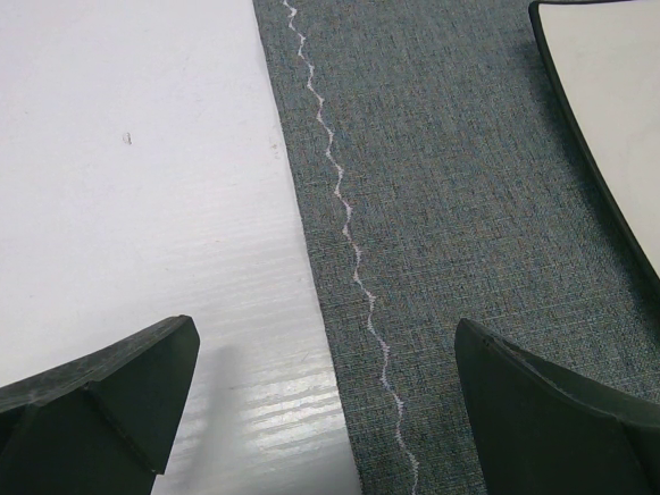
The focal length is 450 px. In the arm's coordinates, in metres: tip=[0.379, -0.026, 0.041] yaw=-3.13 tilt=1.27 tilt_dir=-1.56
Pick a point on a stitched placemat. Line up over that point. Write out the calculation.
Stitched placemat: at (450, 199)
Spot straight below the gripper: (326, 347)
Offset right in the image: about 0.056 m
Offset up in the image: about 0.069 m
Image right, in the arm's axes = (cos(yaw), sin(yaw)) = (cos(-3.13), sin(-3.13)) = (-1.000, -0.012)
Image up, in the arm's axes = (-sin(yaw), cos(yaw)) = (0.012, -1.000)
Move = offset right * image right + offset up * image up = 0.056 * (-1.000, -0.012) + 0.069 * (0.012, -1.000) = (-0.055, -0.070) m
Goal = tip + move = (0.379, -0.026) + (-0.055, -0.070) = (0.324, -0.096) m
Distance to move = sqrt((-0.055)^2 + (-0.070)^2) = 0.089 m
Lined up to begin with (within 0.02 m)? 0.089 >= 0.02, so no
